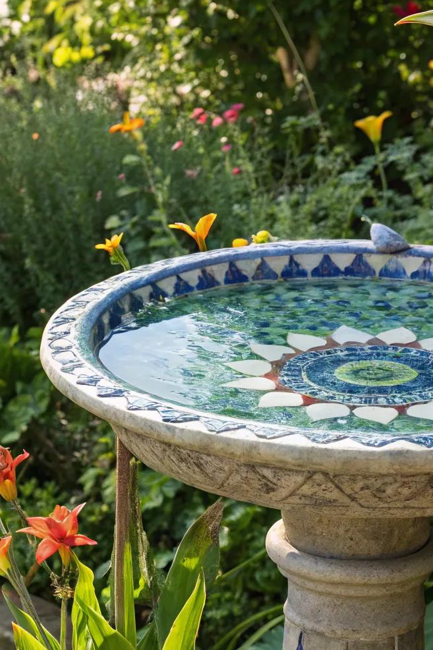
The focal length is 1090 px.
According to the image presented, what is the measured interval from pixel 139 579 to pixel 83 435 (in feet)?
6.16

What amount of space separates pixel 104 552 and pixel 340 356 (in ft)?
5.49

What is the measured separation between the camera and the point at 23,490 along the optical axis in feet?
11.7

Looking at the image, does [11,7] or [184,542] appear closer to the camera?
[184,542]

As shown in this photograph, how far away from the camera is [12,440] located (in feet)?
11.8

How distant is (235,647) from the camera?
305 cm

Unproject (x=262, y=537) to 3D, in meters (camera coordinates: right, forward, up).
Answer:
(0.13, 3.02, -0.60)

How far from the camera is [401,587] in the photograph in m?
1.78

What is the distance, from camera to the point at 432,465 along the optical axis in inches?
53.6

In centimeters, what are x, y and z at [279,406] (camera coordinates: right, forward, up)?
(10, 172, -13)

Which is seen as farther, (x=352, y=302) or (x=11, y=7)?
(x=11, y=7)

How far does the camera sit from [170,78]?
234 inches

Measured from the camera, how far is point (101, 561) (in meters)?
3.42

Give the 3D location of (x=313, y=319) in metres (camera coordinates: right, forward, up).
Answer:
(0.20, 2.21, 0.01)

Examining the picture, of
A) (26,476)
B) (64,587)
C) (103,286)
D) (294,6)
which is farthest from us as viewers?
(294,6)

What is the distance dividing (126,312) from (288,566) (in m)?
0.66

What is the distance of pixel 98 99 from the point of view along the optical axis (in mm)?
4976

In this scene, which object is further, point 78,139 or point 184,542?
point 78,139

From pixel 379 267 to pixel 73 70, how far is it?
4371 millimetres

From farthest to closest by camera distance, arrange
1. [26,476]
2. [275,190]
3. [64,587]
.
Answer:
[275,190] > [26,476] > [64,587]

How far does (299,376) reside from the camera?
187 centimetres

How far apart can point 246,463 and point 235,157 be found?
11.2ft

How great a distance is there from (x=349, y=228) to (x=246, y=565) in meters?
1.93
